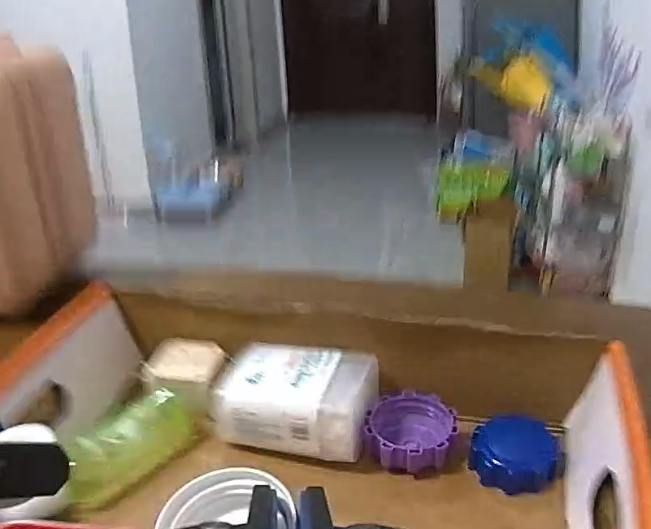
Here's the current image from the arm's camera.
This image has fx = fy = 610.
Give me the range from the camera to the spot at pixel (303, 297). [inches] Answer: 20.4
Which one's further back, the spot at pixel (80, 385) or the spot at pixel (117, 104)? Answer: spot at pixel (117, 104)
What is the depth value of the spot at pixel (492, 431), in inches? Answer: 12.9
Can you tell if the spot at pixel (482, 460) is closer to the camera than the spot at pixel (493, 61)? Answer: yep
